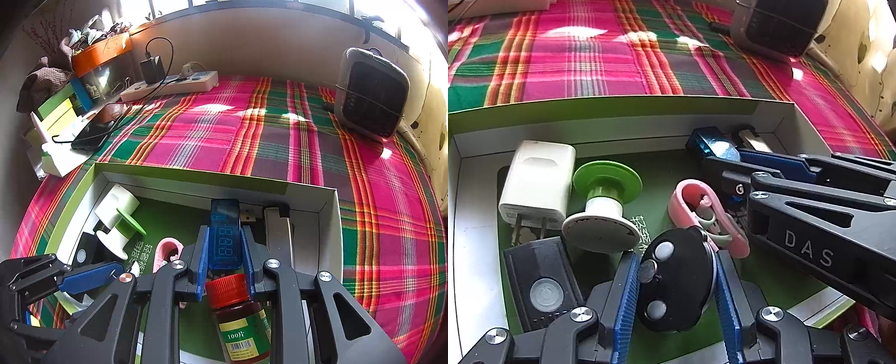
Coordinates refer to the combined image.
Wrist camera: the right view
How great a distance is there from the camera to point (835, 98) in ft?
1.188

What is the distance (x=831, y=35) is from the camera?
0.509 m

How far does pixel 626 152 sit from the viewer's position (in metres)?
0.177

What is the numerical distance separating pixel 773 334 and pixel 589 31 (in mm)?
313

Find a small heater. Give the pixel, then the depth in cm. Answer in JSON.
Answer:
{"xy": [779, 6], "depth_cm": 29.8}

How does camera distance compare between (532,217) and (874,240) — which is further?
(532,217)

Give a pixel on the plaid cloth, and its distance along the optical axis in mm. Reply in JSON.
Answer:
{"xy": [580, 53], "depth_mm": 237}

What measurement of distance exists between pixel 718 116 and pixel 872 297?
0.155 meters

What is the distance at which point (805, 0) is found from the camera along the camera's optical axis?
28.7 cm

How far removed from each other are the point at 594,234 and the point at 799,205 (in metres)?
0.082

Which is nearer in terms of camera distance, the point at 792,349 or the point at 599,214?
the point at 792,349

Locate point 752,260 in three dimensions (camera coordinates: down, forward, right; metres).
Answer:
(0.045, 0.155, 0.046)

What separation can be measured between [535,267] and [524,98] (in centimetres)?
13.7

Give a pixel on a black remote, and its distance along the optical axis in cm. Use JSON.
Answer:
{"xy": [543, 287], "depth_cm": 9.5}

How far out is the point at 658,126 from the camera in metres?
0.180

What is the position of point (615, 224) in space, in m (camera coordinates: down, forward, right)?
(0.017, 0.113, -0.022)

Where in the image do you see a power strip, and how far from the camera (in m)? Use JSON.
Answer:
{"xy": [469, 6], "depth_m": 0.236}

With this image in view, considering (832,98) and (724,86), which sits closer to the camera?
(724,86)

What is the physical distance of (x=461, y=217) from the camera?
0.120 meters

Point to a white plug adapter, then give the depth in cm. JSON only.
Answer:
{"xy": [535, 185], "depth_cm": 12.3}

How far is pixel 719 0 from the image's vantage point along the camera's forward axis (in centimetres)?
47.0

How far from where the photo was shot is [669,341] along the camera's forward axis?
0.116 m

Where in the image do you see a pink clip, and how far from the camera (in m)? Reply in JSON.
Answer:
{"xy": [701, 213], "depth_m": 0.148}
